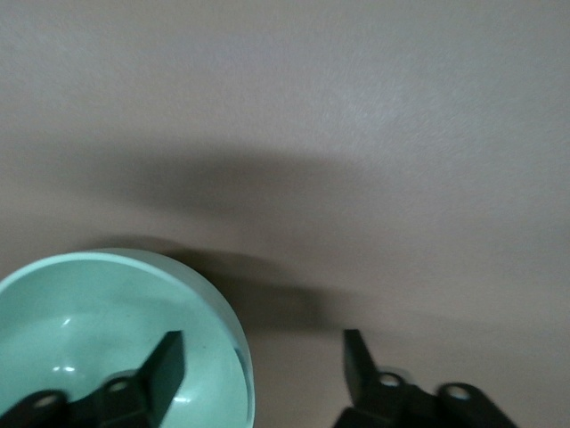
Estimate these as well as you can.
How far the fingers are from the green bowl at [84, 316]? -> About 10.0 cm
